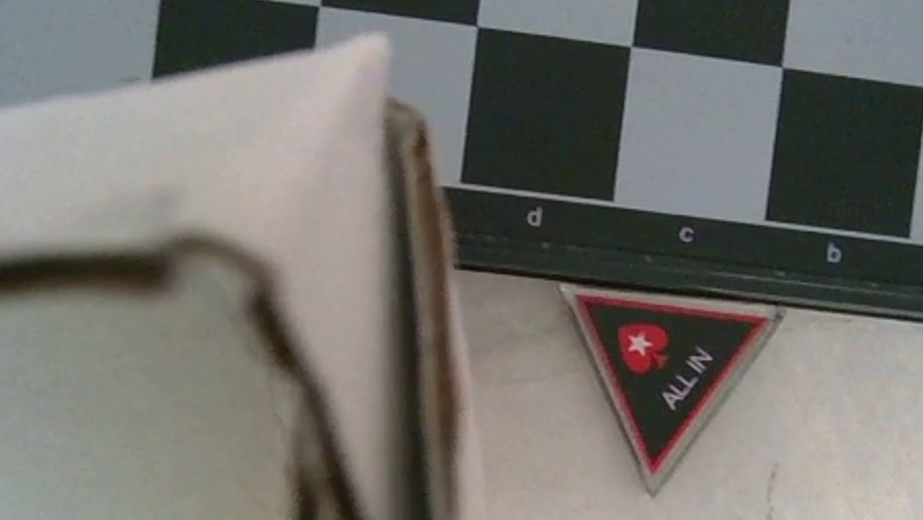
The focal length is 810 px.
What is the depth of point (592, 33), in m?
0.20
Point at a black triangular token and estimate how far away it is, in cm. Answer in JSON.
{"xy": [672, 375], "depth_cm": 24.1}
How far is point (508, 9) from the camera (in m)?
0.20
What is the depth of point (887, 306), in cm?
21.0
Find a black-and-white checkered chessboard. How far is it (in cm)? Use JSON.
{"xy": [651, 44], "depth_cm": 20.4}
